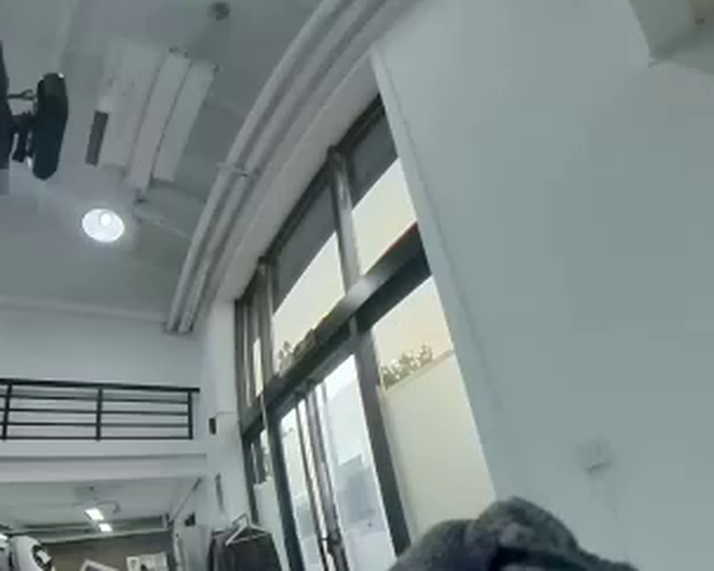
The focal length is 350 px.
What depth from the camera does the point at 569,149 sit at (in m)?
1.159

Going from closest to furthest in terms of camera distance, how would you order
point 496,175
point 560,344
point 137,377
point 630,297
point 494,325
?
point 630,297 → point 560,344 → point 494,325 → point 496,175 → point 137,377

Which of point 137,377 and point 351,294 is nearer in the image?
point 351,294

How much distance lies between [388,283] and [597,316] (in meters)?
1.454

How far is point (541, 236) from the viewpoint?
1.153m

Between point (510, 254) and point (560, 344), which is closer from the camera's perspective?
point (560, 344)

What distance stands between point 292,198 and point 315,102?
111.1 centimetres

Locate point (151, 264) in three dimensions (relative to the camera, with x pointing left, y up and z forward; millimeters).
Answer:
(2914, 421, 5175)

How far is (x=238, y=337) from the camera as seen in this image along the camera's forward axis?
5.005 m

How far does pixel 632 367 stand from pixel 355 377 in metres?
1.857

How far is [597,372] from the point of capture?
0.836 meters

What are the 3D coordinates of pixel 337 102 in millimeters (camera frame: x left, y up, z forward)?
(246, 1764, 3560)

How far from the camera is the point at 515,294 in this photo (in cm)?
117.3

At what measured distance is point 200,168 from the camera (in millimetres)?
4384

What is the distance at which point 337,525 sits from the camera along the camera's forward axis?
7.147 ft

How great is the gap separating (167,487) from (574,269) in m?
5.317

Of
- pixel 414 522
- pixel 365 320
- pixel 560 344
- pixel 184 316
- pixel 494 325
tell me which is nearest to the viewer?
pixel 560 344

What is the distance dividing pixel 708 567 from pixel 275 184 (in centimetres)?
451.5

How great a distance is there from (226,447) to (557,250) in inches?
164.10

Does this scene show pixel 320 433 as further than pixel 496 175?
Yes

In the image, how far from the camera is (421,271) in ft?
7.079

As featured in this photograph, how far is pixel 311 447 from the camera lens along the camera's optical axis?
2.701 meters

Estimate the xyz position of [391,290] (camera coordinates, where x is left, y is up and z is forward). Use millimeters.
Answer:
(-210, -25, 2292)
